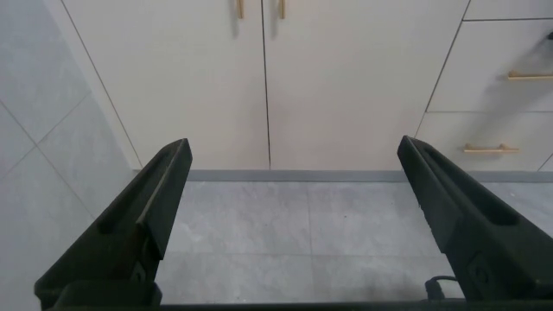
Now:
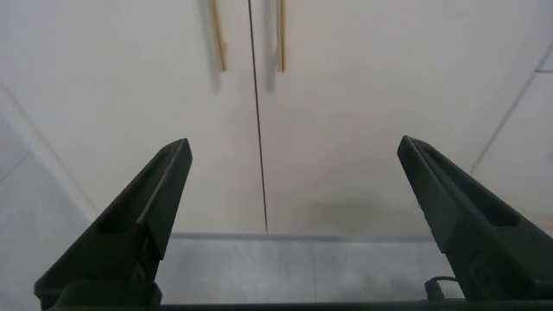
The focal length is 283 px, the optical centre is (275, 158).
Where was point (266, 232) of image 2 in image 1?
[269, 168]
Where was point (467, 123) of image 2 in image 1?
[415, 60]
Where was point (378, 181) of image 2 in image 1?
[355, 114]
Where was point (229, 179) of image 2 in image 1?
[241, 112]
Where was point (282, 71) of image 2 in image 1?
[282, 18]
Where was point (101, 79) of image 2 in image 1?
[155, 25]
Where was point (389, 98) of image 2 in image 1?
[357, 40]
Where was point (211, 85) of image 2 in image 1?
[232, 30]
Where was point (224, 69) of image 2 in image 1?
[241, 16]
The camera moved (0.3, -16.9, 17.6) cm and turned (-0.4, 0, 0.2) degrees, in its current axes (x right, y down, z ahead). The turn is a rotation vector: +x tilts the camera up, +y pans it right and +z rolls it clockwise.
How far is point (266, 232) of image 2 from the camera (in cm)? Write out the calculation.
Same point in image 1: (269, 168)
Lens distortion: small
With the camera's turn undone = (269, 168) rotated by (0.4, 0, -0.2) degrees = (269, 166)
Disparity in y = 166 - 232 = -66 px
Pixels from centre = 166 - 158 = 8 px
Depth = (focal length · move down - pixels from centre · move ahead) / disparity = (283 · (-16.9) - 8 · 17.6) / (-66) = (-4782.7 - 140.8) / (-66) = -4923.5 / (-66) = 74.6 cm
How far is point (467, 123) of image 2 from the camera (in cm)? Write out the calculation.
Same point in image 1: (415, 60)
Lens distortion: small
With the camera's turn undone = (415, 60) rotated by (0.4, 0, -0.2) degrees = (415, 57)
Disparity in y = 57 - 123 = -66 px
Pixels from centre = 57 - 158 = -101 px
Depth = (focal length · move down - pixels from centre · move ahead) / disparity = (283 · (-16.9) - (-101) · 17.6) / (-66) = (-4782.7 - (-1777.6)) / (-66) = -3005.1 / (-66) = 45.5 cm
